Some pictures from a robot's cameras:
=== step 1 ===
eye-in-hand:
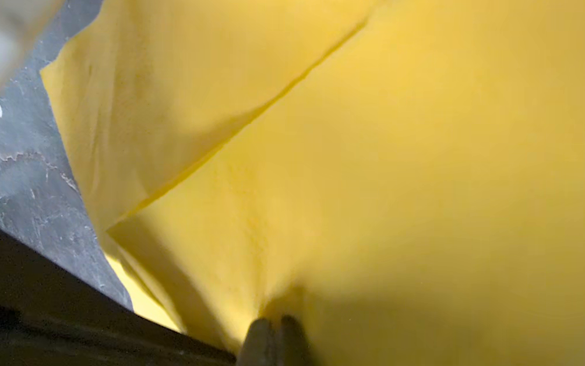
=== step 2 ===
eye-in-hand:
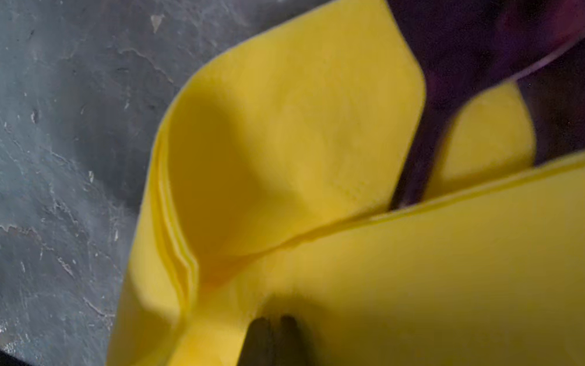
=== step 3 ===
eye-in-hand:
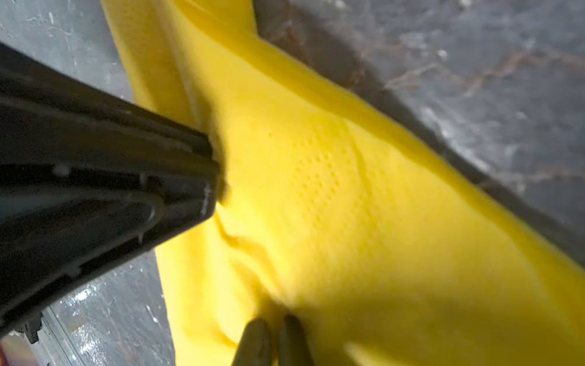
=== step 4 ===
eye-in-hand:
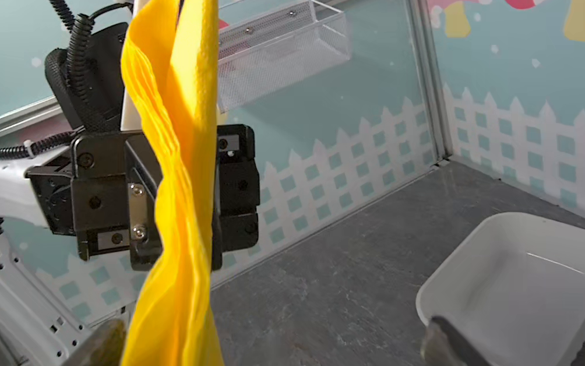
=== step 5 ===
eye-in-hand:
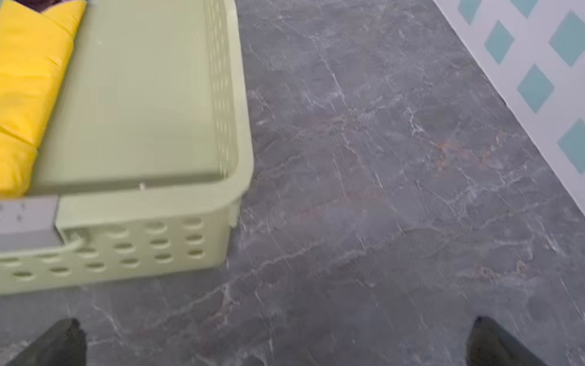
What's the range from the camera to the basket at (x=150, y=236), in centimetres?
16.3 centimeters
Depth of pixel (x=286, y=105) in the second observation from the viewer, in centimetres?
7.9 centimeters
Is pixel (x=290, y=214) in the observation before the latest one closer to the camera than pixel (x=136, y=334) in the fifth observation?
Nope
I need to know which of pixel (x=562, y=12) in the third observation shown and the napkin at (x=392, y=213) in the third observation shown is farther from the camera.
The napkin at (x=392, y=213) in the third observation shown
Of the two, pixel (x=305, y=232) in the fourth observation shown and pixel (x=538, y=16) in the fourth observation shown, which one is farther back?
Pixel (x=305, y=232) in the fourth observation shown
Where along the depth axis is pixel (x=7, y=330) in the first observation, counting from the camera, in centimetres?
8.4 centimeters
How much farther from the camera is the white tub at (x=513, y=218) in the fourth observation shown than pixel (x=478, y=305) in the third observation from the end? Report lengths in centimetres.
55.8 centimeters
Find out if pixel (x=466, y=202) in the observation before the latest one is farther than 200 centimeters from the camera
Nope
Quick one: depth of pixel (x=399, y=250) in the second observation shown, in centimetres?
7.0 centimeters
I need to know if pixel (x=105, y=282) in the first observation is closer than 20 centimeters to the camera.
Yep
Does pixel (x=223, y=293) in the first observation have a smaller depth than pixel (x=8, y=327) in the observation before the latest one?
Yep
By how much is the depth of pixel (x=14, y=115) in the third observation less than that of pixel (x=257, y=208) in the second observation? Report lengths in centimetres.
2.8 centimeters
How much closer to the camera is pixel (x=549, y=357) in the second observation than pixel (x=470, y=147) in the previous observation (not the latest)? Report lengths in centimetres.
84.7 centimeters
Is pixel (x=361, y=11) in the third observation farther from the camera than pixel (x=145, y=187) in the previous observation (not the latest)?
Nope
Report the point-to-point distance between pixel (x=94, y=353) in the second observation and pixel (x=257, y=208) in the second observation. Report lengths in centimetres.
13.3 centimeters
